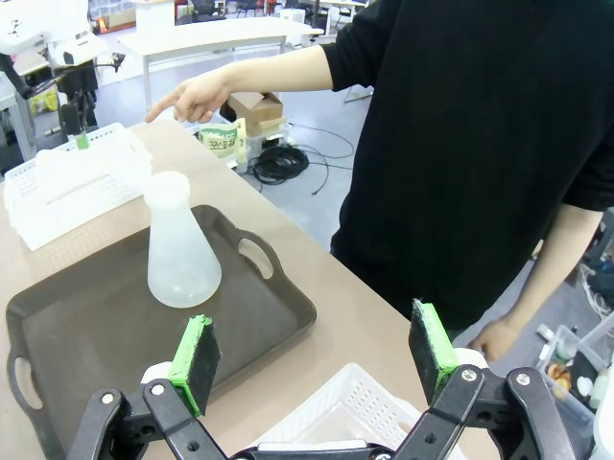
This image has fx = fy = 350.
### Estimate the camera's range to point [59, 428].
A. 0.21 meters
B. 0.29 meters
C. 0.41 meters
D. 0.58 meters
B

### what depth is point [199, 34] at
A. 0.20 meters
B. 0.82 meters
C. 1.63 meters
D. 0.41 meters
C

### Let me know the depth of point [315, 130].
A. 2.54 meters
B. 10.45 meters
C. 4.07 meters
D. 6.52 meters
A

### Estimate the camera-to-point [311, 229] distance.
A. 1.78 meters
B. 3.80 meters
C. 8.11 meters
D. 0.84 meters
A

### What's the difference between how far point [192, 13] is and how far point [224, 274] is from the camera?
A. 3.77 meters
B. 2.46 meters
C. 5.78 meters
A

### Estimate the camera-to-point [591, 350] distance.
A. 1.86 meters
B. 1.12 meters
B

